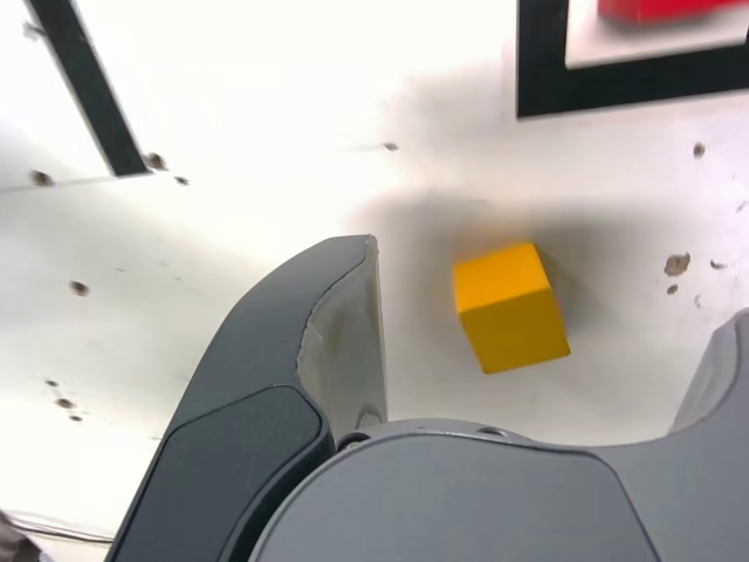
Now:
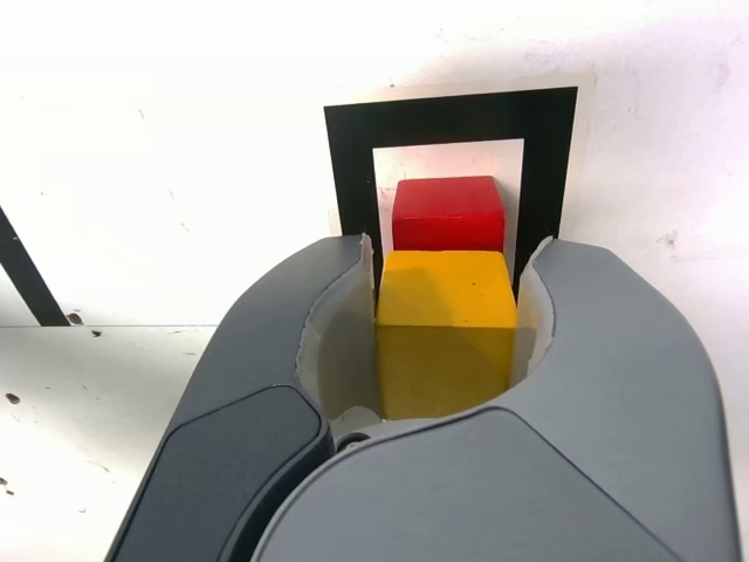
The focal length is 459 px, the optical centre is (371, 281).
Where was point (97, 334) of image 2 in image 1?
[184, 183]
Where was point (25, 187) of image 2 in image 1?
out of view
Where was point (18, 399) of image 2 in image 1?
[87, 291]
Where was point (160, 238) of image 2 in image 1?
[273, 14]
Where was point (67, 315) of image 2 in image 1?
[145, 156]
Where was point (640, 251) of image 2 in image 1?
out of view
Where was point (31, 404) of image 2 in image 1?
[101, 296]
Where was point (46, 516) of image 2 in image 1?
[117, 449]
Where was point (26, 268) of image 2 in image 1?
[98, 88]
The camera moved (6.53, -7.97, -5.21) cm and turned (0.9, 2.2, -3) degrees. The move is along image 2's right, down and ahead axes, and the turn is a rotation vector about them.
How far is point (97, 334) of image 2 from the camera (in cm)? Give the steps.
Match in image 1: (184, 183)
Lens distortion: small
With the camera's turn undone = (184, 183) rotated by (-0.9, -2.2, 3) degrees = (169, 179)
Shift in y = 179 − 334 = -155 px
Pixels from centre = 179 − 281 = -102 px
Depth = (focal length × move down − pixels from centre × move ahead) / shift = (459 × (-7.97) − (-102) × (-5.21)) / (-155) = (-3658.23 − 531.42) / (-155) = -4189.65 / (-155) = 27.0 cm
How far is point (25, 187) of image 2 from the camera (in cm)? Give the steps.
Match in image 1: out of view, so can't triangulate
Depth ≈ 21.7 cm
